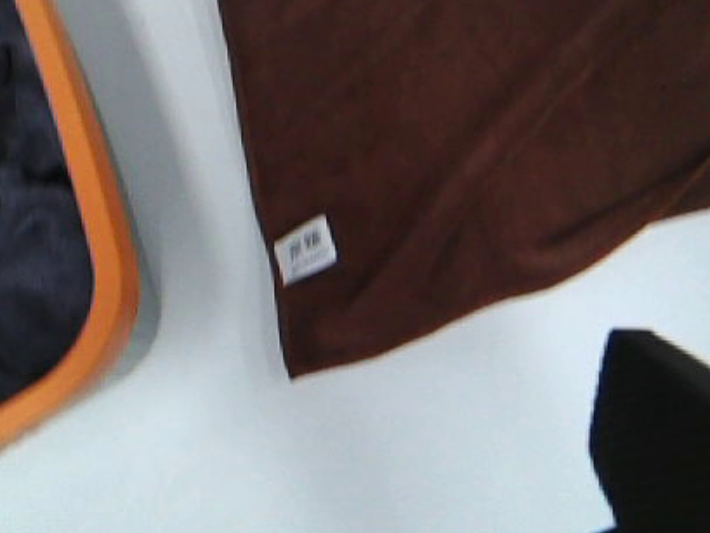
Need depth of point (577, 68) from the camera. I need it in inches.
19.2 in

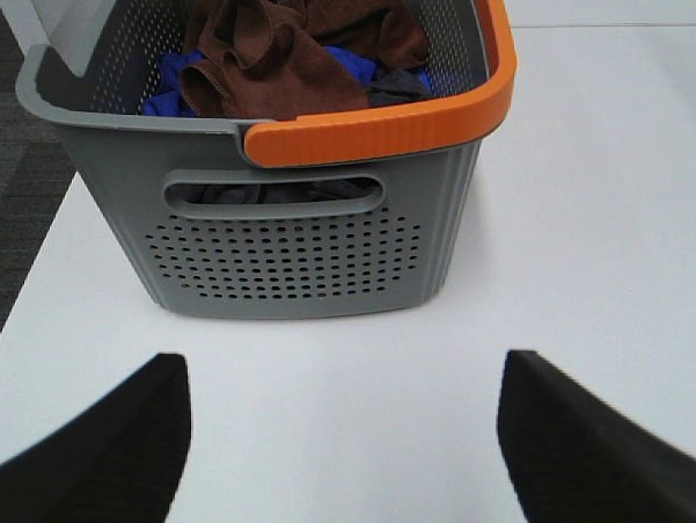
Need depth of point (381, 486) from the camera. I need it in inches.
13.8 in

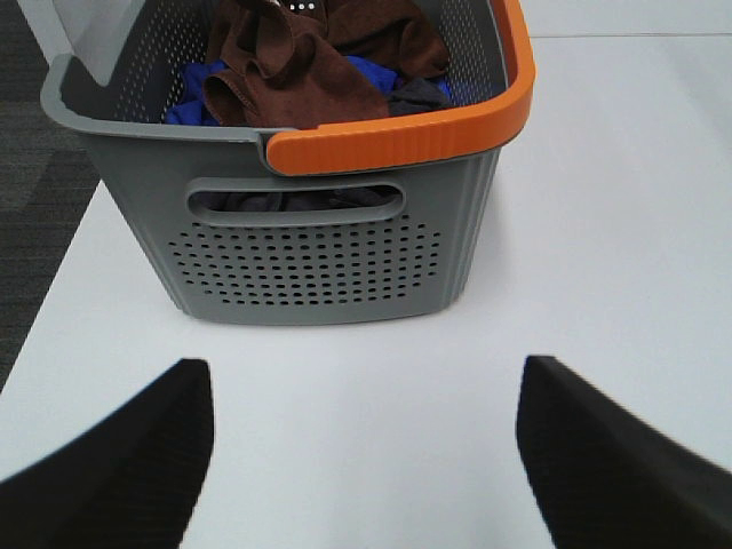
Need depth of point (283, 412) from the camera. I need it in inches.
14.9 in

